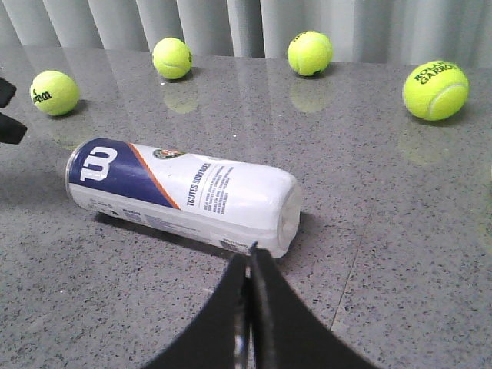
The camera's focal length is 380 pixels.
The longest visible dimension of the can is 21.7 cm.
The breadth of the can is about 7.0 cm.
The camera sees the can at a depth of 28.4 cm.
